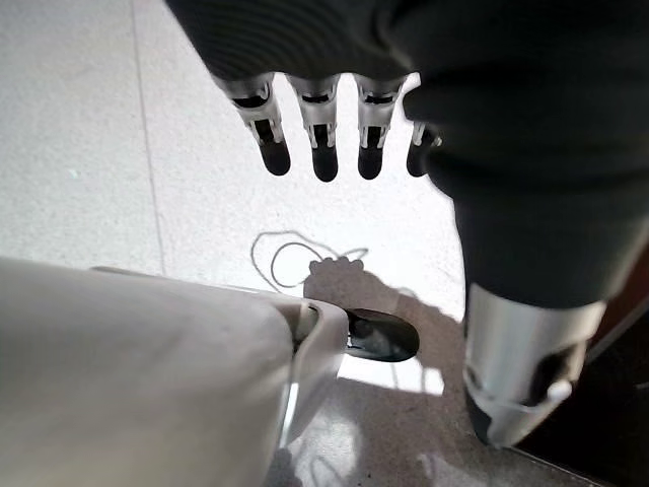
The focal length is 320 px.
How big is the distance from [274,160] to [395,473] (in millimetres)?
461

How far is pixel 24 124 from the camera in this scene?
0.53 m

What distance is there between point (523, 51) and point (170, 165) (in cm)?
57.3

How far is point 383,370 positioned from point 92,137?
23.72 inches

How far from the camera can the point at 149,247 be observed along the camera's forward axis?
492 mm

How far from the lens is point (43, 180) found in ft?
1.67

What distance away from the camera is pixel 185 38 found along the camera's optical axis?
585 mm

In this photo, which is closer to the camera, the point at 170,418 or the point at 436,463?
the point at 170,418

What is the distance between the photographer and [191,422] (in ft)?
0.34

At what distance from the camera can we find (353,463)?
0.45m

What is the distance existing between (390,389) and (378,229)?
0.802ft

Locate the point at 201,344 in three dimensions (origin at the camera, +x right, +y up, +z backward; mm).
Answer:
(-50, -32, -122)

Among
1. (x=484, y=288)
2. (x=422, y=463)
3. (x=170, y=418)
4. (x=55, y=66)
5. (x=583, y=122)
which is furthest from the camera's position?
(x=55, y=66)

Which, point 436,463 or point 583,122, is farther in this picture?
point 436,463

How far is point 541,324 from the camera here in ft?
0.23

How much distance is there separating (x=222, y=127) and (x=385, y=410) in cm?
52.4

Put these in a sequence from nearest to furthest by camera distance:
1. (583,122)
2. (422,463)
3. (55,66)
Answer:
(583,122) → (422,463) → (55,66)

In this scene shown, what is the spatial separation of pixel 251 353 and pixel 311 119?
0.381 feet

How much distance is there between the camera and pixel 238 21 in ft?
0.22

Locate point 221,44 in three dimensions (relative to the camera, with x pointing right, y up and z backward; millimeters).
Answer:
(-26, 51, -75)

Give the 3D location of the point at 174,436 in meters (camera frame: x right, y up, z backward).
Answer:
(-0.048, -0.054, -0.098)

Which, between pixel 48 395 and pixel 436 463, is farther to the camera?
pixel 436 463

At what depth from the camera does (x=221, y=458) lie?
11.0 centimetres
